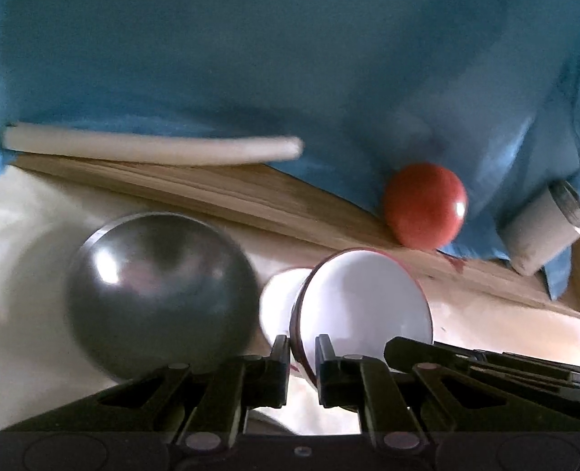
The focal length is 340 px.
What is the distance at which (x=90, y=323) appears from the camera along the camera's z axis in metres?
0.17

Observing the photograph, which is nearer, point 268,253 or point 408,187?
point 408,187

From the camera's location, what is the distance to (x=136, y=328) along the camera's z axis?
0.20 metres

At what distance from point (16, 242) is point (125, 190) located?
0.363 feet

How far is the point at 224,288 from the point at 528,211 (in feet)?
1.04

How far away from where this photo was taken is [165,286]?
218 mm

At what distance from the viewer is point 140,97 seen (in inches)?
8.70

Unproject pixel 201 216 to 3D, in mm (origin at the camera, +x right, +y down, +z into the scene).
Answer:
(-70, -16, 263)

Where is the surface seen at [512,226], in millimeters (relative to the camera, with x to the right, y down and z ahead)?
(248, -14, 321)

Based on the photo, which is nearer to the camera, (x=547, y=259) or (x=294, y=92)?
(x=294, y=92)

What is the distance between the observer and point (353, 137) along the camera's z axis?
0.27 metres

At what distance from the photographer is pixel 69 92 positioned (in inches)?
7.52

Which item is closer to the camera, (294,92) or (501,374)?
(501,374)

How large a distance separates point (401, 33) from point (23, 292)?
32.9 cm

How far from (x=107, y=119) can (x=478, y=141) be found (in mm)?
290

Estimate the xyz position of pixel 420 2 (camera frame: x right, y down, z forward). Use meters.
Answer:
(0.085, -0.159, 0.178)

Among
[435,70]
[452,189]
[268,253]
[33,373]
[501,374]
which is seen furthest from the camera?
[268,253]

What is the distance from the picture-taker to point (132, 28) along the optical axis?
0.576 feet

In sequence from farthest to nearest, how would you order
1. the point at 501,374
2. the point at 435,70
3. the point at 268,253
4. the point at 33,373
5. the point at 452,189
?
the point at 268,253
the point at 452,189
the point at 435,70
the point at 33,373
the point at 501,374

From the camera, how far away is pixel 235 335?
0.655 ft

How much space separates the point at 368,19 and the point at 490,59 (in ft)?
0.29

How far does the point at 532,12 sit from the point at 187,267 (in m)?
0.29

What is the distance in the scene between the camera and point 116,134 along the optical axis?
20.9 centimetres
